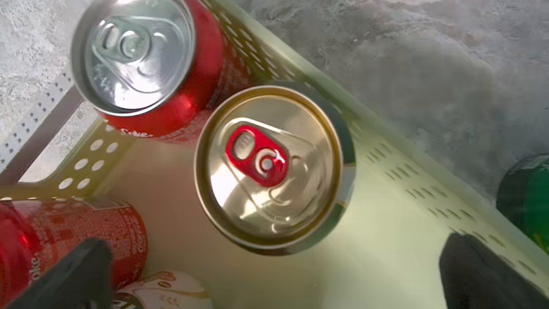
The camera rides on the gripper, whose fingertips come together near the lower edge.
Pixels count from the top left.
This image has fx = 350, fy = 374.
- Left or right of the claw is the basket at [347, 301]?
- Right.
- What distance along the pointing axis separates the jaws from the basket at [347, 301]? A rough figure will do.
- About 0.08 metres.
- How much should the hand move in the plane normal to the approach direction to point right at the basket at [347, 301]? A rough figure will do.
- Right: 0.05 metres and down: 0.10 metres.
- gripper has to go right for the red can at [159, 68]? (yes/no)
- No.
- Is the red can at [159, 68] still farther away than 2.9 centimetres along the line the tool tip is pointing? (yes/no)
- Yes.
